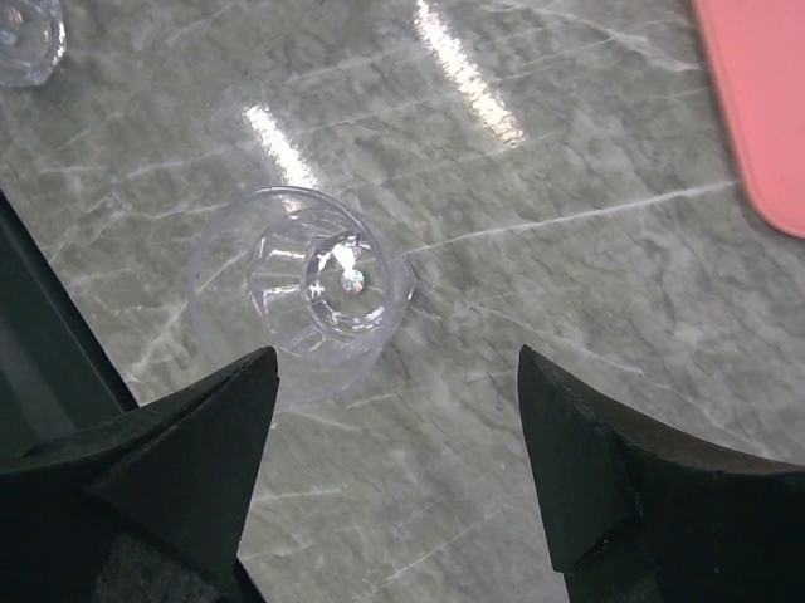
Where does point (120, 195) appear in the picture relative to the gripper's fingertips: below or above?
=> Above.
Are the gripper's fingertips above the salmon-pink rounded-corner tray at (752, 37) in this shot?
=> No.
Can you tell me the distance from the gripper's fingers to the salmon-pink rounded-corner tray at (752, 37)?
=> About 8.7 inches.
